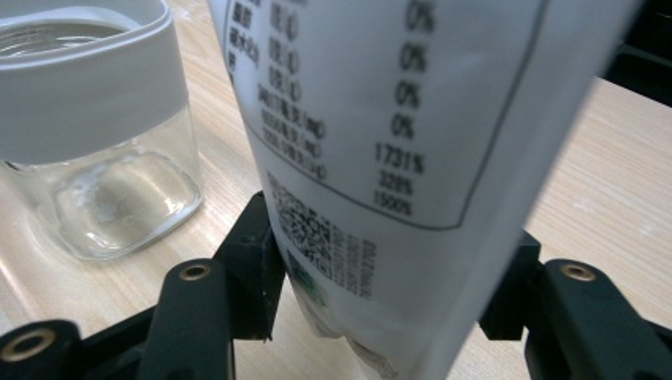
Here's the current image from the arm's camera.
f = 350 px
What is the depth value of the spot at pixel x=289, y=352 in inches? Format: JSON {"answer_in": 6.0}
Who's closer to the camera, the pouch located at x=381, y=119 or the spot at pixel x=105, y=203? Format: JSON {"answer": "pouch located at x=381, y=119"}
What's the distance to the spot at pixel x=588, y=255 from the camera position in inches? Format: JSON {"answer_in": 8.5}
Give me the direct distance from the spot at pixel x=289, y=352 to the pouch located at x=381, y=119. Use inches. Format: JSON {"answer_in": 5.4}
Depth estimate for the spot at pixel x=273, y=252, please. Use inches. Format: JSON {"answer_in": 3.1}
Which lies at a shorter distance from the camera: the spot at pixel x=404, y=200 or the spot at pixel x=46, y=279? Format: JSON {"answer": "spot at pixel x=404, y=200"}
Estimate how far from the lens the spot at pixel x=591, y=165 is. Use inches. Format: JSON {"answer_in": 11.3}
